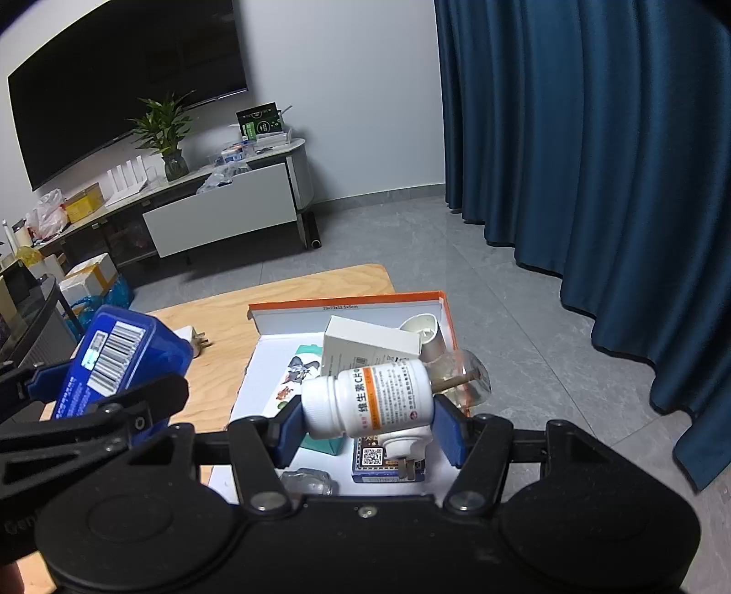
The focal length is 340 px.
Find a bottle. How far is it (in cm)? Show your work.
Position in the image: (389, 396)
Endpoints: (390, 363), (402, 429)
Span in the image = sqrt((402 - 390)^2 + (429 - 363)^2) = 67 px
Real span ≈ 2.8 cm
Distance = focal length * real span / span in the image = 340 * 2.8 / 67 = 14.2 cm
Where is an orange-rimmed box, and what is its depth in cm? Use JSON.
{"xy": [285, 324], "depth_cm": 39.8}
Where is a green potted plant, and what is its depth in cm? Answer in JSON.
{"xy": [166, 124], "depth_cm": 104.6}
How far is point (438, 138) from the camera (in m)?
1.531
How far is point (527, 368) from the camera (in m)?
0.800
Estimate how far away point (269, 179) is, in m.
1.094
